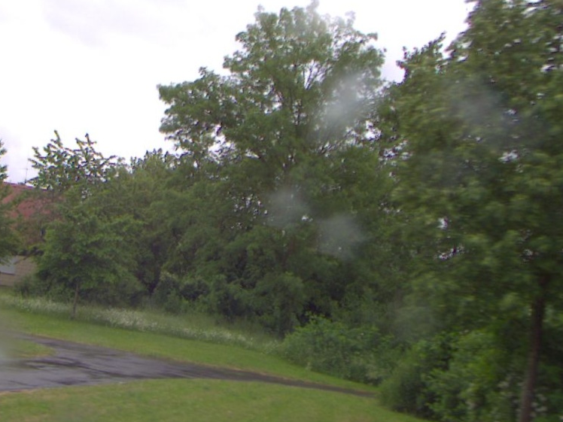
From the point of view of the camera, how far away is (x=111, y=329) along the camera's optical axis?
2918 cm

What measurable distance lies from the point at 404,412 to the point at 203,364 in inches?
291

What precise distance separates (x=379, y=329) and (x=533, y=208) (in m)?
21.3

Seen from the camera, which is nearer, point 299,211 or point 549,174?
point 549,174

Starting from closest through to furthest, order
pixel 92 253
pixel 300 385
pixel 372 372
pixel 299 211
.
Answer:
1. pixel 300 385
2. pixel 372 372
3. pixel 92 253
4. pixel 299 211

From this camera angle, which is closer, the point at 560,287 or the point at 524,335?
the point at 560,287

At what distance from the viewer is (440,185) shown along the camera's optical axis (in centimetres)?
992

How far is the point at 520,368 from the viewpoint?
35.4 feet

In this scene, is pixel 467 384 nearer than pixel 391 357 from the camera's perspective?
Yes

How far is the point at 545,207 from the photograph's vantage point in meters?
9.14

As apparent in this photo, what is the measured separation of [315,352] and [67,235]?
36.8ft

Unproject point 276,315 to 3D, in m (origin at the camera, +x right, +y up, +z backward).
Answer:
(-0.27, -5.28, -39.73)

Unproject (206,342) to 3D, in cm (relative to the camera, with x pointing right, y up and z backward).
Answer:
(-297, -508, -2984)

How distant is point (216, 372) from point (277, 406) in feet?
24.1

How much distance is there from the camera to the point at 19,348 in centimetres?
1657

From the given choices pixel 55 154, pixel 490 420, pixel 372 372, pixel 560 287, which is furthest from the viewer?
pixel 55 154

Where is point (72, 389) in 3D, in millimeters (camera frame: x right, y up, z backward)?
(-3225, -2656, -11095)

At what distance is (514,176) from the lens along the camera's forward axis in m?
10.4

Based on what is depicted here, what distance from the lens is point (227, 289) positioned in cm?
4028

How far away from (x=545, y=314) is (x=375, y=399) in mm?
10410

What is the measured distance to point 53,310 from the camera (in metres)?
31.3

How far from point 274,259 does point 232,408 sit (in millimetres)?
26508

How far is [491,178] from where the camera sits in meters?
9.56
